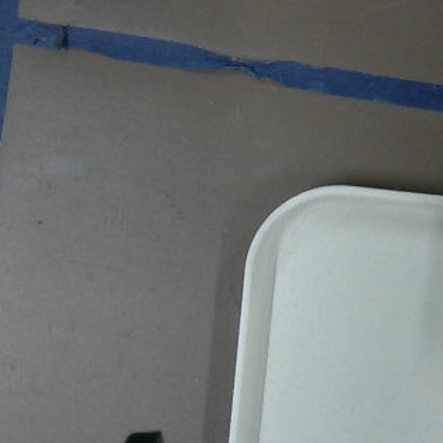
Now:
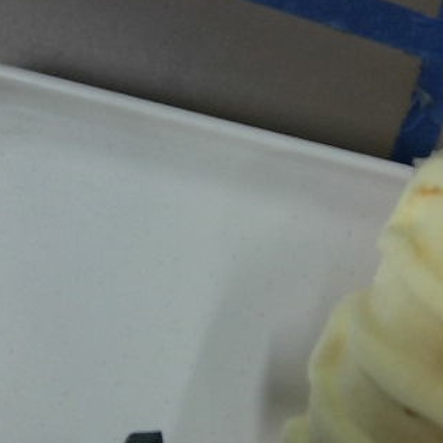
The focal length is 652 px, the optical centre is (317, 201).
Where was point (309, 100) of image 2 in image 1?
out of view
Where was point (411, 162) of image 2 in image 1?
out of view
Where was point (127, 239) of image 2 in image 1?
[423, 286]
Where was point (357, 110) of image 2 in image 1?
out of view
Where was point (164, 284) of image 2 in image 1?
out of view
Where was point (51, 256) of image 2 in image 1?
[372, 304]
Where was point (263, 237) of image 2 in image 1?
out of view
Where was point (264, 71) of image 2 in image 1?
out of view
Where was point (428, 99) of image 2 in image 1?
out of view
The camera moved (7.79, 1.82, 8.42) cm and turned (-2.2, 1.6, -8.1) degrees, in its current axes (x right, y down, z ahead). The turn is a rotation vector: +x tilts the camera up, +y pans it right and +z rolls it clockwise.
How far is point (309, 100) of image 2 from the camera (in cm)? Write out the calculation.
Same point in image 1: out of view, so can't triangulate
Estimated depth ≈ 16.2 cm
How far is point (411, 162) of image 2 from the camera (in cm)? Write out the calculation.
Same point in image 1: out of view, so can't triangulate
Estimated depth ≈ 16.3 cm
